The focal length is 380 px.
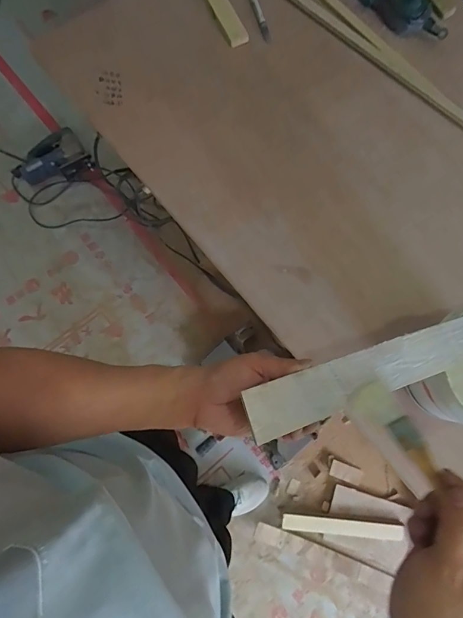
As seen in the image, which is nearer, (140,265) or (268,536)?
(268,536)

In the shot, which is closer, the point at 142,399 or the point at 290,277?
the point at 142,399

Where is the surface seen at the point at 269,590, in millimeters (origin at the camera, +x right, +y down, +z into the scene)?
(122, 871, 1166)

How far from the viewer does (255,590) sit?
1171 millimetres

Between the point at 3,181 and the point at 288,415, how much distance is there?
1611 mm

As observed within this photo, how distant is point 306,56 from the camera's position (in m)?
0.719

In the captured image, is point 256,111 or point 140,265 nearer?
point 256,111

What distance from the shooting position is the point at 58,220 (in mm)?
1493

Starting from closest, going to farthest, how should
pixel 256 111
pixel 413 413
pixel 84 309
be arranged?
pixel 413 413
pixel 256 111
pixel 84 309

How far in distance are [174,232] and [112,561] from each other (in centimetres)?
126.4

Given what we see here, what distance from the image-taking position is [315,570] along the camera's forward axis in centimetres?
116.6

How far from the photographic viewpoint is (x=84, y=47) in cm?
127.4

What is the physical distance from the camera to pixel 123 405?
1.183 feet

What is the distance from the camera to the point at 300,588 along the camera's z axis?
3.818ft

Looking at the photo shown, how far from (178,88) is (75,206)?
0.939 metres

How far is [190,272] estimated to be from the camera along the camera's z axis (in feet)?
4.634

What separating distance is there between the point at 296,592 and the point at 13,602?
1.257 m

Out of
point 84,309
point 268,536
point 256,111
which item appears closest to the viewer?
point 256,111

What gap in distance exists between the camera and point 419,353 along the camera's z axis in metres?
0.401

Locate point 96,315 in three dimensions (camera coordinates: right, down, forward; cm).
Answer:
(-48.8, 2.5, 141.1)

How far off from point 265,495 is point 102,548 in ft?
3.496

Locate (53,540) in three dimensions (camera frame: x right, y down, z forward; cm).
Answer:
(-10.0, 13.1, 22.1)

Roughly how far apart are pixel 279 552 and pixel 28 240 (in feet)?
4.622
